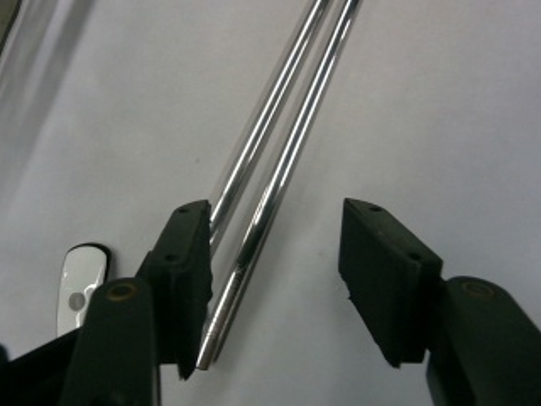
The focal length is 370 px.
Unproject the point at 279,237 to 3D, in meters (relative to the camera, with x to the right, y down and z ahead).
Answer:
(0.003, 0.013, 0.136)

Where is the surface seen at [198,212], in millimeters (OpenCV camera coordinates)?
(-19, 2, 95)

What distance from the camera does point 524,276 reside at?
136mm

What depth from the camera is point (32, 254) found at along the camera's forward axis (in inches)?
5.32

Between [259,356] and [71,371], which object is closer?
[71,371]

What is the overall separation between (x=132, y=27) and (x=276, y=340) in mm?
129

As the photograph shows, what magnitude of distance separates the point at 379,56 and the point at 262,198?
0.219ft

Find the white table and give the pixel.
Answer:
[480,102]

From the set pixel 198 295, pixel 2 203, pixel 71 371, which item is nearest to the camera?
pixel 71 371

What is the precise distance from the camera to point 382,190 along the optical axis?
136mm

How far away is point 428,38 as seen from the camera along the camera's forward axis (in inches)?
5.34

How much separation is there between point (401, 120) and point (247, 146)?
56 mm

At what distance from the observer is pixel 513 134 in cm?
13.6

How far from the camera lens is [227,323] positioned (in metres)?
0.14

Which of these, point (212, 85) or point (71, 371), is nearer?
point (71, 371)

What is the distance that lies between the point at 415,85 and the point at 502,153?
0.129 feet

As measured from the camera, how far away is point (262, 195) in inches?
5.33

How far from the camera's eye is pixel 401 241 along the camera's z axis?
0.263 ft
